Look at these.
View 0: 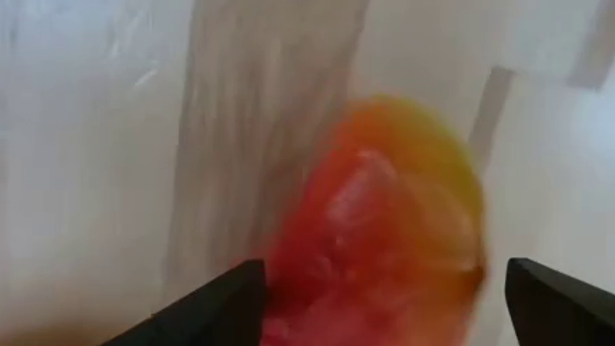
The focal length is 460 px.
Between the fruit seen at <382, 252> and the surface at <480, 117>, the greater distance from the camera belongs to the surface at <480, 117>.
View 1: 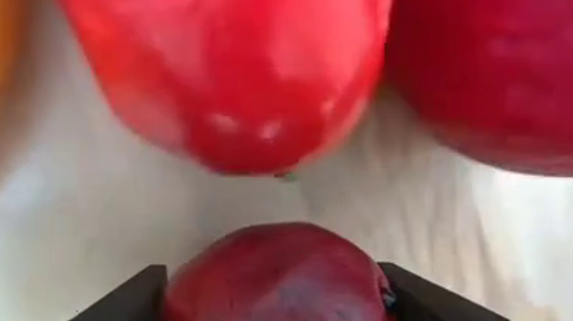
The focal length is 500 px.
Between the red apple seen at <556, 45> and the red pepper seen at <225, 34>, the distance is 0.055 metres.
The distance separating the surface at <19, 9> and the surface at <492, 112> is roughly 0.089 metres.
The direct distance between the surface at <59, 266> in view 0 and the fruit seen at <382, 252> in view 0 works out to 0.102 metres.
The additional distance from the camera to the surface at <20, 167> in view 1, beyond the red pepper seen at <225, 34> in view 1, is 0.033 metres.
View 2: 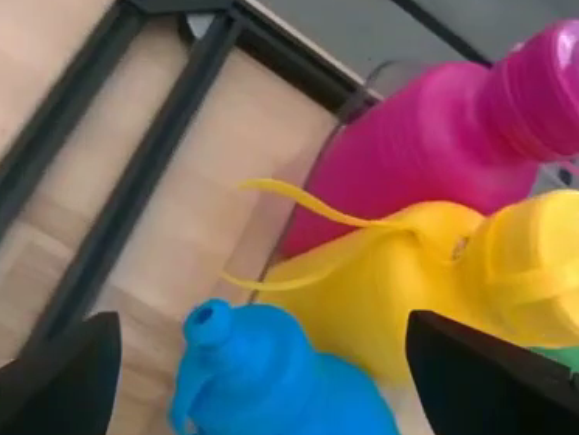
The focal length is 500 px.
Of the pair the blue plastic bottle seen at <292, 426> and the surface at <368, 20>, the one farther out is the surface at <368, 20>.
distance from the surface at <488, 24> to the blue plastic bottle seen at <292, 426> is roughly 2.355 metres
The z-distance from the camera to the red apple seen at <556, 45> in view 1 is 0.088 metres.
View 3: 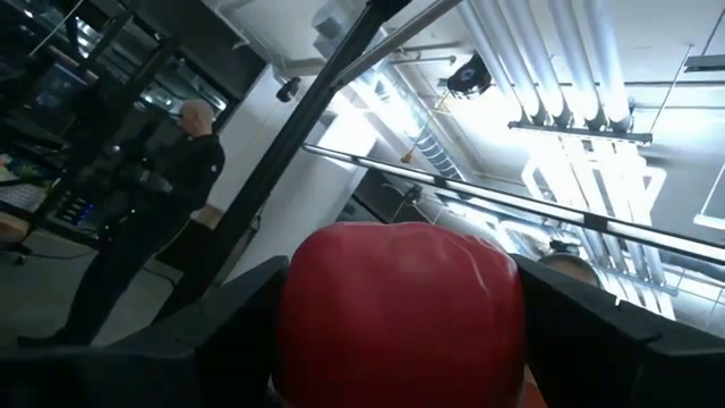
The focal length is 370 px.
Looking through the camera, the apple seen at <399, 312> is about 0.080 metres away.
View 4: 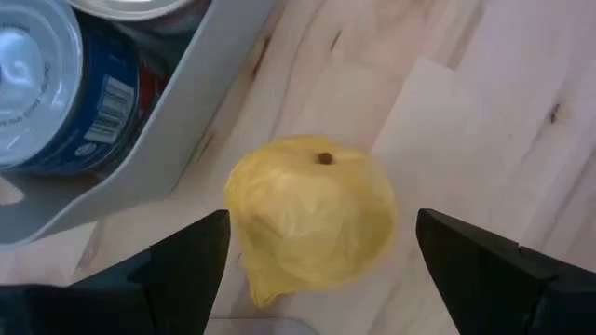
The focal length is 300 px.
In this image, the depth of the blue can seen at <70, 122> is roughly 0.122 metres.
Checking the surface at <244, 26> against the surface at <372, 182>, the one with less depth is the surface at <372, 182>.
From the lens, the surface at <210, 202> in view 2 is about 0.309 metres away.
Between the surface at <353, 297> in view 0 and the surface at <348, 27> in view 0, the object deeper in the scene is the surface at <348, 27> in view 0.
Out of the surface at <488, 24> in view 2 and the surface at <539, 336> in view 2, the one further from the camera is the surface at <488, 24> in view 2.
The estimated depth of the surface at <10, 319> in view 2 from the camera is 0.228 metres.
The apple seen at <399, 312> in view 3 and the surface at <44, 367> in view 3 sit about 0.060 metres from each other.
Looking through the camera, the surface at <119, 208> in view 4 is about 0.135 metres away.
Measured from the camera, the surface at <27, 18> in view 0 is 0.124 metres away.
